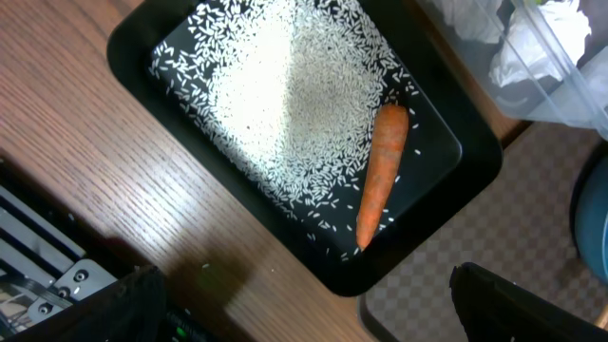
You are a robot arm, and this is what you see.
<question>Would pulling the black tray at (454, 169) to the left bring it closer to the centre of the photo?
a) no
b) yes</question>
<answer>b</answer>
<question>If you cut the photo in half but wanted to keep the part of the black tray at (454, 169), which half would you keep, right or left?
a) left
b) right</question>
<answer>b</answer>
